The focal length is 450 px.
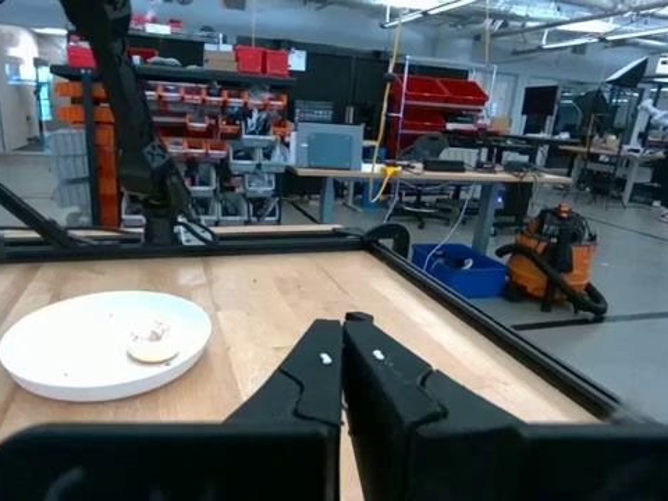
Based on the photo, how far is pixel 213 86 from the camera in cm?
232.7

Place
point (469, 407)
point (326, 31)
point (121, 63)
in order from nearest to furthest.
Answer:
point (469, 407), point (121, 63), point (326, 31)

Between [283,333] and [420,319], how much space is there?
0.183m

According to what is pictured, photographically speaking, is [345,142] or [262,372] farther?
[345,142]

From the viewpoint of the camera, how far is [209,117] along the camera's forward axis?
233.6 cm

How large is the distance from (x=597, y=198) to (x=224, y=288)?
5997 millimetres

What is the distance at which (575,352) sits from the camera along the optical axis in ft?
7.651

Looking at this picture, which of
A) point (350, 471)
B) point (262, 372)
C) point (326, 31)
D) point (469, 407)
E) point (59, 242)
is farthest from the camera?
point (326, 31)

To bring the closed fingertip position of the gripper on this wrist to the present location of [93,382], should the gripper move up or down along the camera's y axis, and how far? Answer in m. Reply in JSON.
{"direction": "down", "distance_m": 0.097}

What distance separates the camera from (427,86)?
11.252 feet

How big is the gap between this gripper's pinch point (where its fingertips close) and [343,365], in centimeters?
2.9

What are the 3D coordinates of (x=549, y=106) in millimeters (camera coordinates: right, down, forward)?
(1962, -1325, 4289)

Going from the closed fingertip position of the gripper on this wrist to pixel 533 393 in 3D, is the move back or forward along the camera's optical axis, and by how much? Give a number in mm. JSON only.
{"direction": "forward", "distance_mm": 338}

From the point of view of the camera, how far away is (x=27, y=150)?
15.098ft

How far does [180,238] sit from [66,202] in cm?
262.9

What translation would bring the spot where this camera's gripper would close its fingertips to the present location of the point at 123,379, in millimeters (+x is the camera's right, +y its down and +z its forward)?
(-191, 97, 279)

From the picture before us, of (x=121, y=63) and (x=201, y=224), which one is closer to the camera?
(x=121, y=63)

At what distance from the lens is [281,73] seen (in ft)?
8.086

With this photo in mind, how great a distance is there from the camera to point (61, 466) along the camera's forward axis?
3.4 cm

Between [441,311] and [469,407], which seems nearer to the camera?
[469,407]

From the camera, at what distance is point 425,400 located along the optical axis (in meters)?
0.065

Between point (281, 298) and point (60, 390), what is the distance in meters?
0.306

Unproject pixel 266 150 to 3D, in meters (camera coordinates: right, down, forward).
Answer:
(-0.366, -0.533, 2.388)

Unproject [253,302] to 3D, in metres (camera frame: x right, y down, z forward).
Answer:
(-0.106, 0.069, 0.586)

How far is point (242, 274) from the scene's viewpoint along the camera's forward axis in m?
0.682

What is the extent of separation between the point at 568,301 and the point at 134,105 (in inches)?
116.43

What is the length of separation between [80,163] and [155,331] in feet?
9.184
